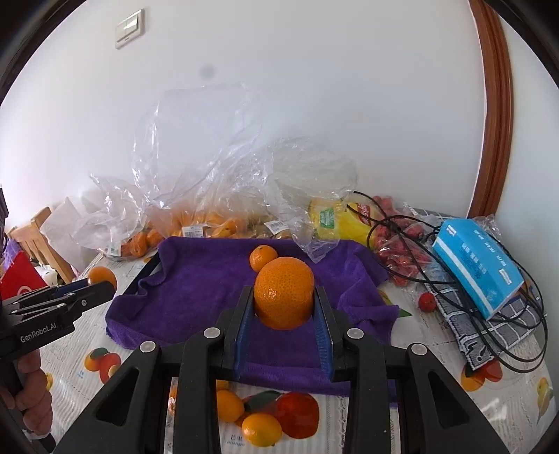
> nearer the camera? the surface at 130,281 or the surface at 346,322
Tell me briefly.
The surface at 346,322 is closest.
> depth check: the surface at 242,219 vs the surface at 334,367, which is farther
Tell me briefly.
The surface at 242,219, it's more distant.
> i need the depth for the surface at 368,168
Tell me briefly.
Estimated at 39.0 centimetres.
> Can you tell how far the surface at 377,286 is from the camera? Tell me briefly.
Somewhere near 27.7 centimetres.
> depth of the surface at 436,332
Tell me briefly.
Looks like 19.9 centimetres.
